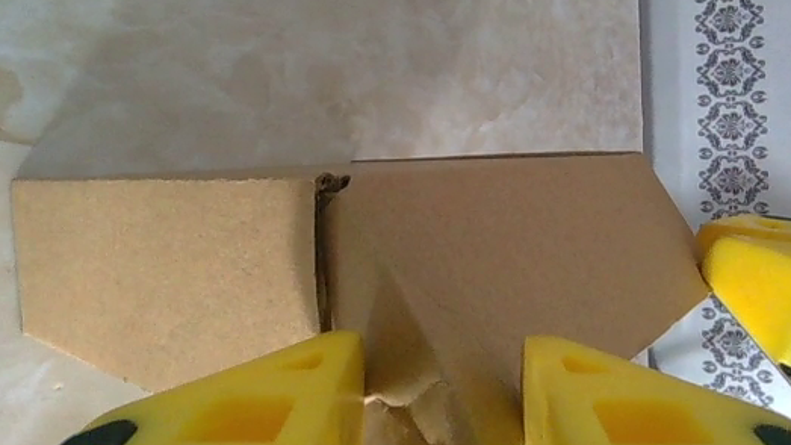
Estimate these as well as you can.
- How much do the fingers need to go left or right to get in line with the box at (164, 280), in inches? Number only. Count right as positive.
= -2.5
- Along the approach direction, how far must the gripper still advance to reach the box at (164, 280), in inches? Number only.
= 1.4
